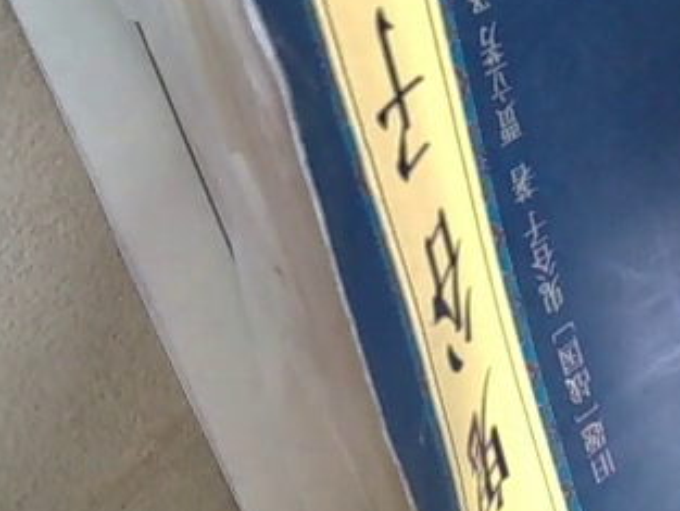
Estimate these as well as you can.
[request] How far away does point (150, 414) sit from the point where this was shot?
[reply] Its depth is about 0.095 m.
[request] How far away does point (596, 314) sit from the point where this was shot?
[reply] Its depth is about 0.113 m.
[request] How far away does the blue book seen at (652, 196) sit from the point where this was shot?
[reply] Its depth is about 0.116 m.
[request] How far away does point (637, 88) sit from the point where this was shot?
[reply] Its depth is about 0.114 m.
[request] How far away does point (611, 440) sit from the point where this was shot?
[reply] Its depth is about 0.116 m.
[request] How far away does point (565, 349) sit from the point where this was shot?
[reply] Its depth is about 0.110 m.
